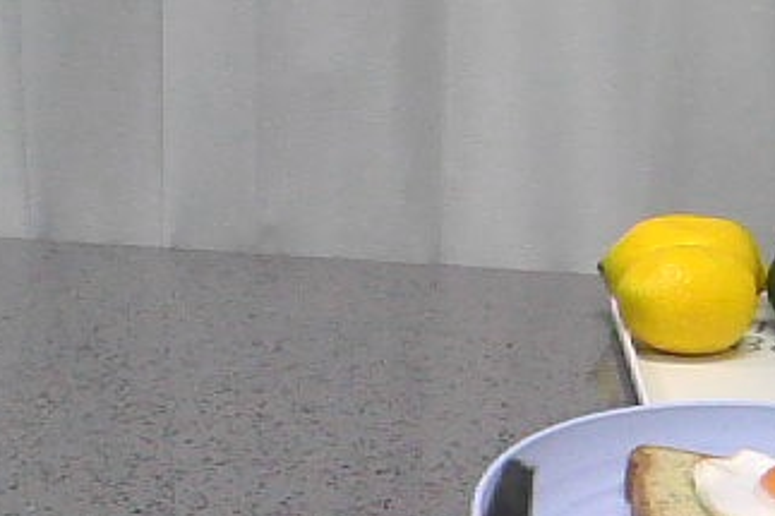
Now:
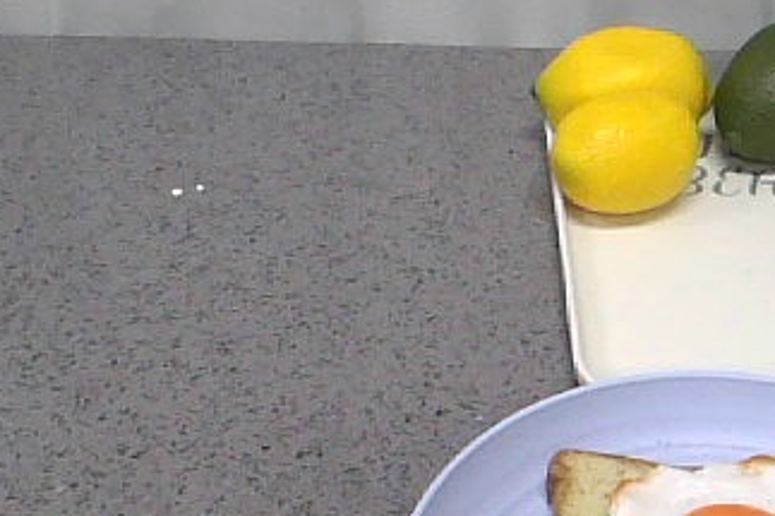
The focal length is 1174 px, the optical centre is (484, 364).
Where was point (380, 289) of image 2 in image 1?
[456, 386]
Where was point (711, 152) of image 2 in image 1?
[767, 330]
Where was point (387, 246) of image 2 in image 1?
[463, 365]
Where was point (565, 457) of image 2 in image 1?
[643, 449]
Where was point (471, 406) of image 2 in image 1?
hidden
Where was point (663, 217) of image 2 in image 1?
[724, 359]
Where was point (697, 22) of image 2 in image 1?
hidden
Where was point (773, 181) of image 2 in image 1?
out of view
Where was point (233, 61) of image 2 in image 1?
[324, 267]
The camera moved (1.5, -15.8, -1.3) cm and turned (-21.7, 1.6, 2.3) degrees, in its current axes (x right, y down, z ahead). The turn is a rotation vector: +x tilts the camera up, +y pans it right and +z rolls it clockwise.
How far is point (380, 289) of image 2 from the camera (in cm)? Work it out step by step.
In image 1: (456, 386)
Lens distortion: small
With the camera's turn undone = (456, 386) rotated by (21.7, -1.6, -2.3) degrees = (411, -76)
Parallax in y = -76 − 289 = -365 px
Pixels from centre = -76 − 364 = -440 px
Depth = (focal length × move down − pixels from centre × move ahead) ÷ parallax = (1174 × (-15.8) − (-440) × (-1.3)) ÷ (-365) = (-18549.2 − 572) ÷ (-365) = -19121.2 ÷ (-365) = 52.4 cm
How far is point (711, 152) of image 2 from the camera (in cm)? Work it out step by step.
In image 1: (767, 330)
Lens distortion: small
With the camera's turn undone = (767, 330) rotated by (21.7, -1.6, -2.3) degrees = (745, -153)
Parallax in y = -153 − 152 = -305 px
Pixels from centre = -153 − 364 = -517 px
Depth = (focal length × move down − pixels from centre × move ahead) ÷ parallax = (1174 × (-15.8) − (-517) × (-1.3)) ÷ (-305) = (-18549.2 − 672.1) ÷ (-305) = -19221.3 ÷ (-305) = 63.0 cm
